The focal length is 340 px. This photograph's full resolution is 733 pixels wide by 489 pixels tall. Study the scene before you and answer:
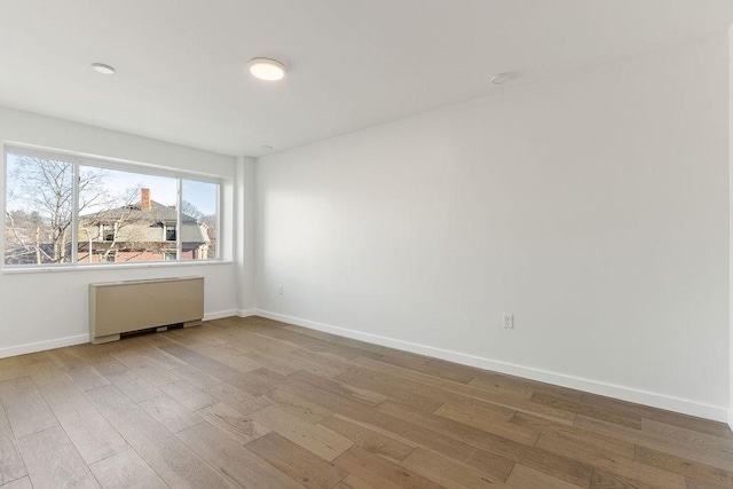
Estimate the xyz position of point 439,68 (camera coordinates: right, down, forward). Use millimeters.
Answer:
(548, -1328, 2523)

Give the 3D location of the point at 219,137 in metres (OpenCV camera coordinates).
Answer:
(-1.85, -1.34, 4.20)

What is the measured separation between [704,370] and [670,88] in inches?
73.9

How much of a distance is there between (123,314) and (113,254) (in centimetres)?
80

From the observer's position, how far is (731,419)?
6.71ft

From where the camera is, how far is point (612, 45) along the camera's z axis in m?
2.23

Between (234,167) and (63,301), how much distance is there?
267 cm

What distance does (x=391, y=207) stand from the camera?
11.9 ft

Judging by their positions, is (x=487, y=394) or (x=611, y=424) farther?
(x=487, y=394)

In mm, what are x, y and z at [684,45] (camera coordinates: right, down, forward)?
(2107, -1321, 2221)

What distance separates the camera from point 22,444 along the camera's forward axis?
1.86 metres

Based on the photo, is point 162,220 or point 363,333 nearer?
point 363,333

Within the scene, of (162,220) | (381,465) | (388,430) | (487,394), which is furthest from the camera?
(162,220)

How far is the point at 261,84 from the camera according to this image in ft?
9.07

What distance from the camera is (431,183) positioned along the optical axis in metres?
3.33

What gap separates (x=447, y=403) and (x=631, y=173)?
209cm

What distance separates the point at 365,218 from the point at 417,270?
0.88 metres

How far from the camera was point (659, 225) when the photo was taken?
2299mm

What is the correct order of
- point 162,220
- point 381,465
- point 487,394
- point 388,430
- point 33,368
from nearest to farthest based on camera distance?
point 381,465
point 388,430
point 487,394
point 33,368
point 162,220

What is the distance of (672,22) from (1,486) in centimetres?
431

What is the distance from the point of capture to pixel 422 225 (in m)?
3.39

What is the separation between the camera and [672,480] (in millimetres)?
1612
